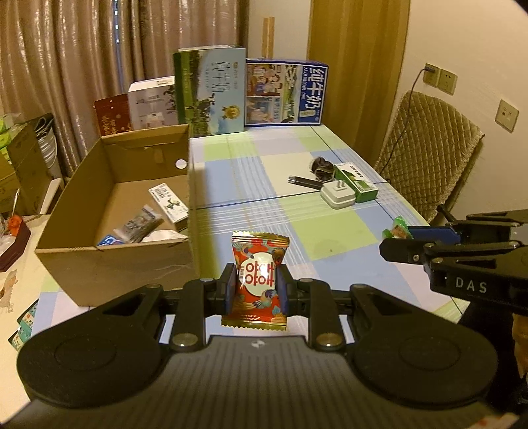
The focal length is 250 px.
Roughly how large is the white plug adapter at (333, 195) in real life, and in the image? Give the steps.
True size ≈ 7.0 cm
Edges: (322, 199), (353, 190)
Size in pixels = √((353 − 322)² + (199 − 190)²) = 32 px
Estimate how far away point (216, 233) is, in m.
0.436
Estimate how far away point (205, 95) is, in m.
0.641
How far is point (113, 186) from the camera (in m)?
0.519
